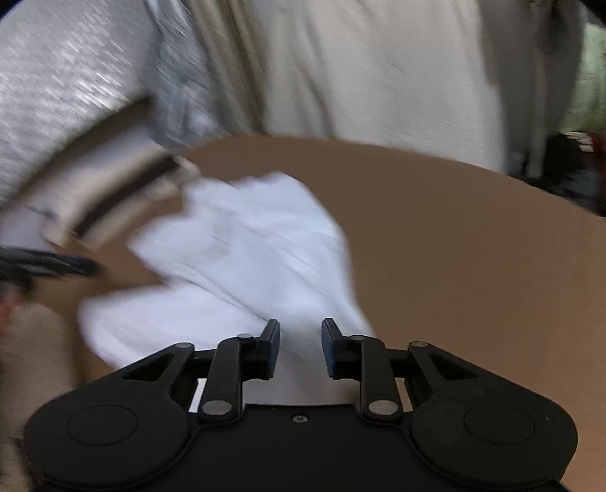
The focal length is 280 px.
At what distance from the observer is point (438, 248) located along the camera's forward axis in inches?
12.90

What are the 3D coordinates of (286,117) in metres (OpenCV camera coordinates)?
(-0.042, -0.521, 0.909)

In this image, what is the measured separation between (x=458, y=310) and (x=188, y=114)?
4.029 feet

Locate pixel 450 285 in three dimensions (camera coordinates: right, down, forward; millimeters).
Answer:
(167, 21, 286)

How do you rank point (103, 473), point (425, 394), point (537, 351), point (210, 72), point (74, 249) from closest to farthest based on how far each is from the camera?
point (103, 473) → point (425, 394) → point (537, 351) → point (74, 249) → point (210, 72)

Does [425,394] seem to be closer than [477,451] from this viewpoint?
No

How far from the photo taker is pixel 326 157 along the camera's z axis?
57.2 cm

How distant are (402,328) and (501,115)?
2.350 feet

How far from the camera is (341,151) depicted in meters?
0.58

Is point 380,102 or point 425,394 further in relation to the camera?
point 380,102

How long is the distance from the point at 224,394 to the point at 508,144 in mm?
944

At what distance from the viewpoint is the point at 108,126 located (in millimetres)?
894

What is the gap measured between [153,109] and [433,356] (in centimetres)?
132.3

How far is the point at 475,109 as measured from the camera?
502 millimetres

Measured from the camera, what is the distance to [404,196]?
0.42 meters

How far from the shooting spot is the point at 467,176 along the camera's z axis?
426 millimetres

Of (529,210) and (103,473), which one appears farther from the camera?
(529,210)

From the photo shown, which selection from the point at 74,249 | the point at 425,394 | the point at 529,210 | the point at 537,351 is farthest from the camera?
the point at 74,249

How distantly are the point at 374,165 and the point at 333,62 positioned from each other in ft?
1.27

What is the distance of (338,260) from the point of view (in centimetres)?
34.8

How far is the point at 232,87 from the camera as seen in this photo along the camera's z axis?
3.403 ft

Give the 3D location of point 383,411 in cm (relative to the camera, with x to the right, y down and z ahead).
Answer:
(1.9, 3.2, 5.7)

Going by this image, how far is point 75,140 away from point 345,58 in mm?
1045
